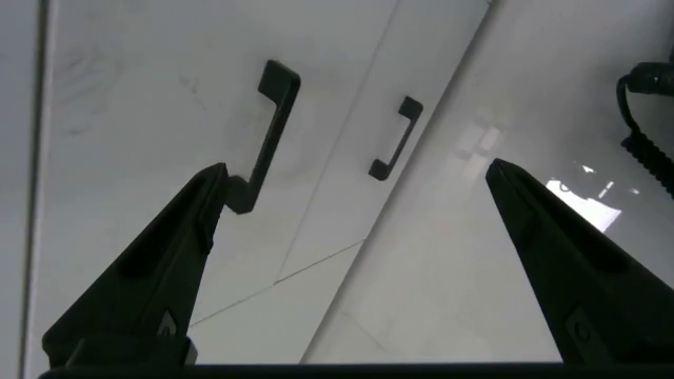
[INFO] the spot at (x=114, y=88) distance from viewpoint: 14.3 centimetres
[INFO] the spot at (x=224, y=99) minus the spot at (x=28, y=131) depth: 5.2 centimetres
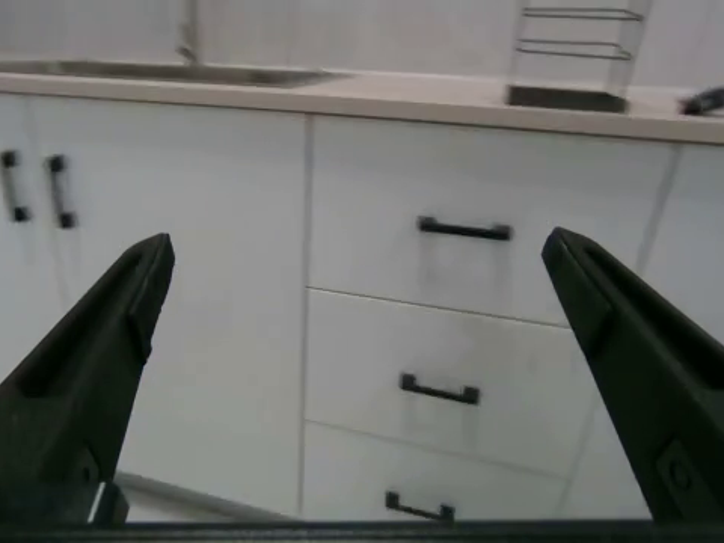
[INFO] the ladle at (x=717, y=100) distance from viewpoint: 54.5 centimetres
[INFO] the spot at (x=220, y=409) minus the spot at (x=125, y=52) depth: -48.1 centimetres
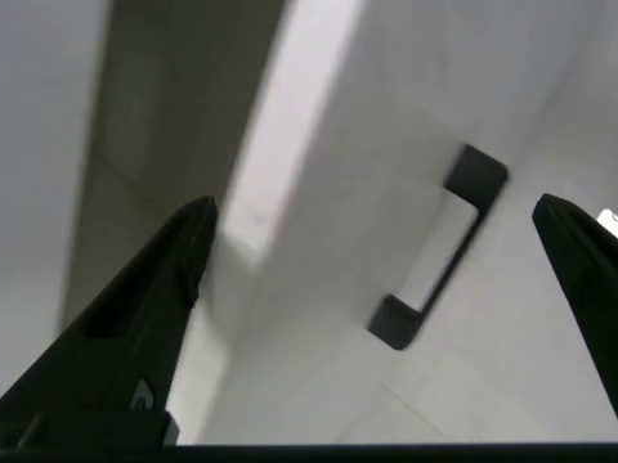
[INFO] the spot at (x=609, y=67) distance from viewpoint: 47.1 centimetres
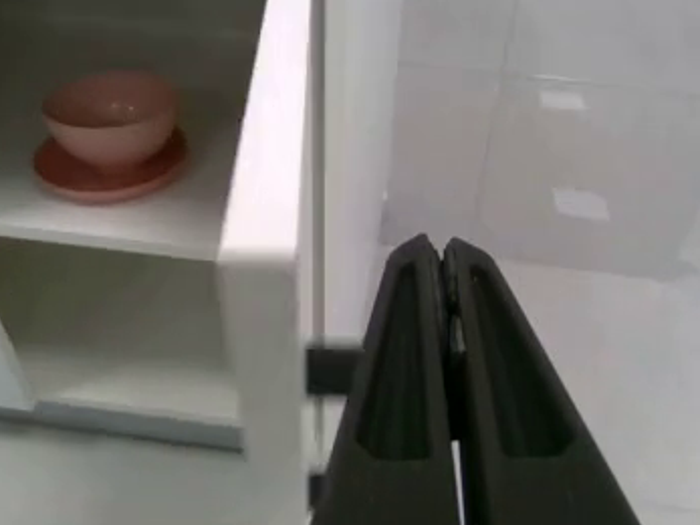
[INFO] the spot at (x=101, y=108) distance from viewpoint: 80.0 centimetres
